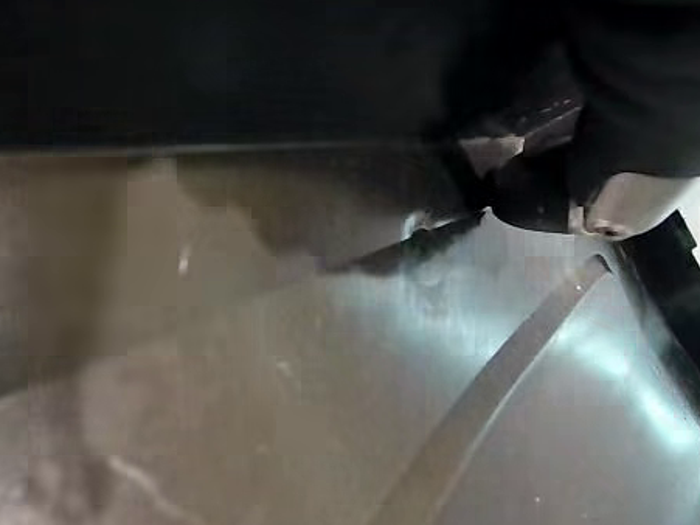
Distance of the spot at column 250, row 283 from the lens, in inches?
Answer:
about 3 in
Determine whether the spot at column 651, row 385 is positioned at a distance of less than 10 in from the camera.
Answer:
yes
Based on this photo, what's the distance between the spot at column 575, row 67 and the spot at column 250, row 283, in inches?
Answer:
about 2 in
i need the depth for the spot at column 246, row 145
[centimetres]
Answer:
about 8 cm
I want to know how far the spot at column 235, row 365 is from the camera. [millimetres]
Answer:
about 71 mm
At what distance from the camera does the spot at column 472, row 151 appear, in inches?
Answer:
about 5 in
